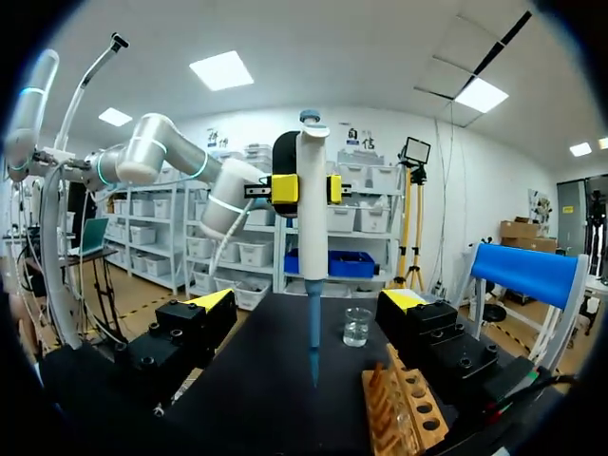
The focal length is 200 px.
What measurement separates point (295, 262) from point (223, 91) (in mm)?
2308

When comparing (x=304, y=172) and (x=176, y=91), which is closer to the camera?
(x=304, y=172)

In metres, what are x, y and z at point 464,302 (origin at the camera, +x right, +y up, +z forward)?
(2.120, -1.097, 1.948)

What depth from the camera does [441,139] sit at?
7.368 feet

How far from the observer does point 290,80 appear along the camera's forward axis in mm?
1901

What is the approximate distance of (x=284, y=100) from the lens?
235.5cm

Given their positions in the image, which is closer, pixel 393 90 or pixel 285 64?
pixel 285 64

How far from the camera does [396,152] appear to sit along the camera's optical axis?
7.585 feet

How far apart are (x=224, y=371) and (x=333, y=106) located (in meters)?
2.857

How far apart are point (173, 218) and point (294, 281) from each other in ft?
5.368

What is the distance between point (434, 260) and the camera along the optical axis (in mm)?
2232

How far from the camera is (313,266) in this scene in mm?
157

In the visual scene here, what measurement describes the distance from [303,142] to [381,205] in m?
1.623

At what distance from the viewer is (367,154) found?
7.691 feet

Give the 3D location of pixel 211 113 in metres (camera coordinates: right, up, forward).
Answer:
(-1.533, 1.716, 2.569)

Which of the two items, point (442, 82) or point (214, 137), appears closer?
point (442, 82)

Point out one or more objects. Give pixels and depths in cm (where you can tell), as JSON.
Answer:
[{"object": "pipette", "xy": [309, 219], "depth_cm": 15.6}, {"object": "beaker", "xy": [357, 327]}]

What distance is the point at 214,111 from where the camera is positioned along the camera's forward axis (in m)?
2.521
